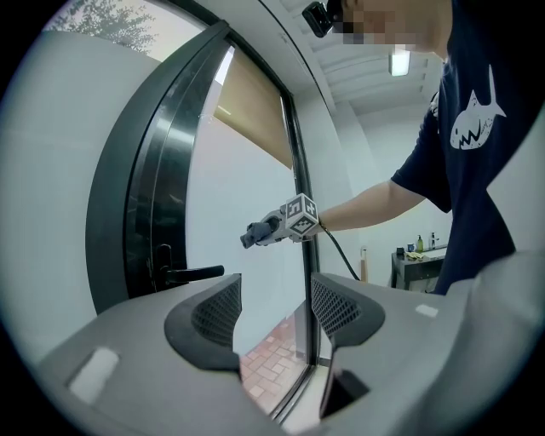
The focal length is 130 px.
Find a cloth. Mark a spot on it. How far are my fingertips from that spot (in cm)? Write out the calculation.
Where the fingertips would meet: pixel (282, 276), depth ≈ 11.0 cm
Cloth: pixel (256, 232), depth ≈ 36.5 cm
Forward = object depth - fingertip depth = 36.5 - 11.0 = 25.5 cm
Right of the fingertips ≈ -5.7 cm
Down from the fingertips ≈ -1.1 cm
Straight-line distance = sqrt(forward^2 + right^2 + down^2) = sqrt(25.5^2 + (-5.7)^2 + (-1.1)^2) = 26.2 cm
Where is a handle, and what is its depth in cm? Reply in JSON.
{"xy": [192, 274], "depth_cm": 20.9}
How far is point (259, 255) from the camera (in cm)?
46.2
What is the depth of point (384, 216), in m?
0.287
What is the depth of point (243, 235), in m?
0.409
